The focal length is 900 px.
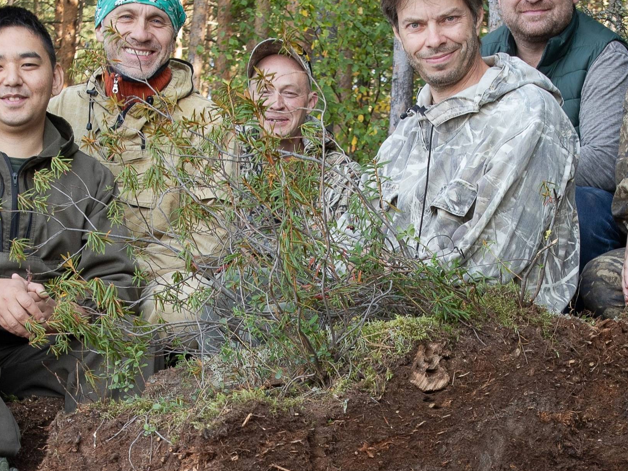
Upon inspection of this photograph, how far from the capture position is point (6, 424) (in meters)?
3.31

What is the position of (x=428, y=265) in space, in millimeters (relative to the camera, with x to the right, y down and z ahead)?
(398, 103, 3128)

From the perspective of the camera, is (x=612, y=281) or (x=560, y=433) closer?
(x=560, y=433)

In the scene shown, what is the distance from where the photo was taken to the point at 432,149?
3.73m

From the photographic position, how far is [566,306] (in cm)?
370

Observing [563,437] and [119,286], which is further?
[119,286]

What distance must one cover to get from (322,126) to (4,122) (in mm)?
1728

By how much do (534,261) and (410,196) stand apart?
2.14 ft

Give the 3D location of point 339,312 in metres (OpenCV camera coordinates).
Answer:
(0.09, 0.26, 3.07)

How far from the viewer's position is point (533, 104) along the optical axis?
11.8 feet

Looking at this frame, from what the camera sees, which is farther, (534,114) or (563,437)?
(534,114)

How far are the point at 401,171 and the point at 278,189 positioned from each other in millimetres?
1057

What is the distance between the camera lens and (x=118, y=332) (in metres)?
3.16

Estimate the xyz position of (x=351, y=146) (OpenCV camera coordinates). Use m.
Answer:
(0.31, -0.74, 7.43)

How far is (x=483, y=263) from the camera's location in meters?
3.41

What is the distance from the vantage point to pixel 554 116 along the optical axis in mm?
3641

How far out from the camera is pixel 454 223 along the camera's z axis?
3.47 metres

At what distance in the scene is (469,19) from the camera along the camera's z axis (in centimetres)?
373

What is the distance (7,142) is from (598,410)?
272 cm

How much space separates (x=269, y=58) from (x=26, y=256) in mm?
2000

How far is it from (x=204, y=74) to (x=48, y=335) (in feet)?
16.2
